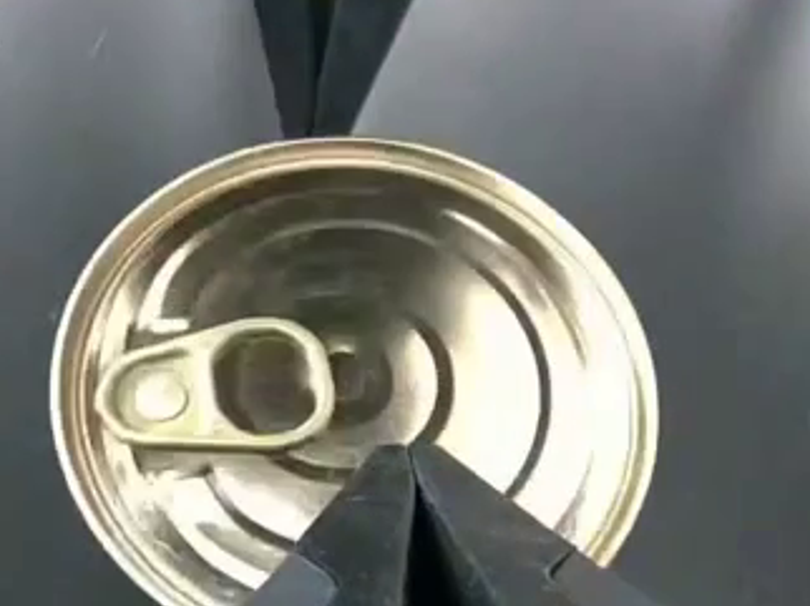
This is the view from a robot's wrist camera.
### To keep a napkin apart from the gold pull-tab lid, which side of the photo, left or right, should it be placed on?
Right

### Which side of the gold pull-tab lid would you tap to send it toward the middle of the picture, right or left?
Left

